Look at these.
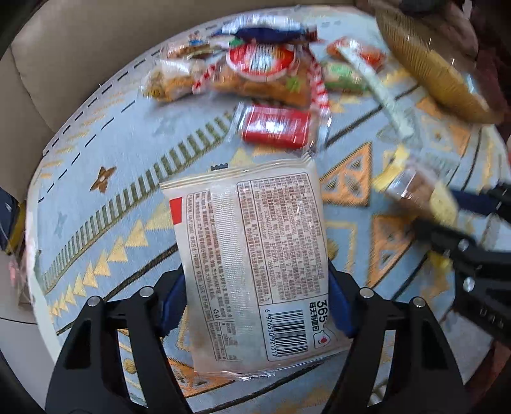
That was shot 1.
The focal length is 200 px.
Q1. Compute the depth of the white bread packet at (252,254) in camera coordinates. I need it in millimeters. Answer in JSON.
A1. {"result_mm": 100}

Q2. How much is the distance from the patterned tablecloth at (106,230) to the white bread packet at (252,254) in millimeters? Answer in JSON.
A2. {"result_mm": 165}

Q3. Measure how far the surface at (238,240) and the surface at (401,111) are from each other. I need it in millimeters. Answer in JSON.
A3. {"result_mm": 265}

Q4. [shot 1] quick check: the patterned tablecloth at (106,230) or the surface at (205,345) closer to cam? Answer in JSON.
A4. {"result": "surface at (205,345)"}

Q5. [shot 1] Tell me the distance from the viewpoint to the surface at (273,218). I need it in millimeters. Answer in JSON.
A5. {"result_mm": 104}

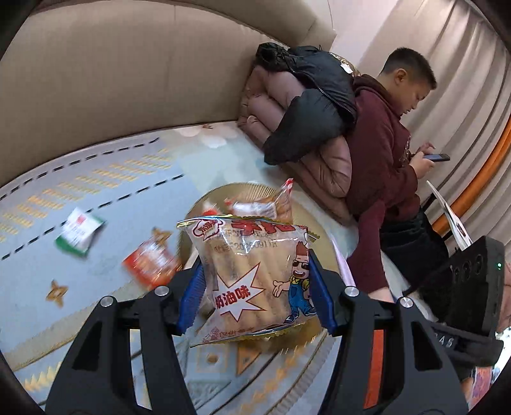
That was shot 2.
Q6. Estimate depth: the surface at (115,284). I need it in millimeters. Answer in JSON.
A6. {"result_mm": 216}

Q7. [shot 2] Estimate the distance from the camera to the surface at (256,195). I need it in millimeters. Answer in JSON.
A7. {"result_mm": 344}

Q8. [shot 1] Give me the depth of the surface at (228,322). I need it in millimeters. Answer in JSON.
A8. {"result_mm": 92}

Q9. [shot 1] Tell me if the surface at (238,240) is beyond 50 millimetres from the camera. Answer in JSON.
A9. {"result": true}

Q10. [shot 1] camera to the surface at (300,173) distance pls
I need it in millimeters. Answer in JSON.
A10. {"result_mm": 110}

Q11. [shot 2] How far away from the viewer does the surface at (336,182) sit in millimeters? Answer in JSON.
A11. {"result_mm": 486}

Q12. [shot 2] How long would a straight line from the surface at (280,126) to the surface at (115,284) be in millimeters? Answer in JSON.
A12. {"result_mm": 485}

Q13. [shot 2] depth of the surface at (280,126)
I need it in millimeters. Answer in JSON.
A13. {"result_mm": 473}

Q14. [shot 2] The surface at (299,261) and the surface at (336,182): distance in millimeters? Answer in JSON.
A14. {"result_mm": 427}

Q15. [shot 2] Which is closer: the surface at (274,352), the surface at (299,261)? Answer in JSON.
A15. {"result": "surface at (299,261)"}

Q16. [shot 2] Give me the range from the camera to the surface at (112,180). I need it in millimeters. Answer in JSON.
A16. {"result_mm": 303}

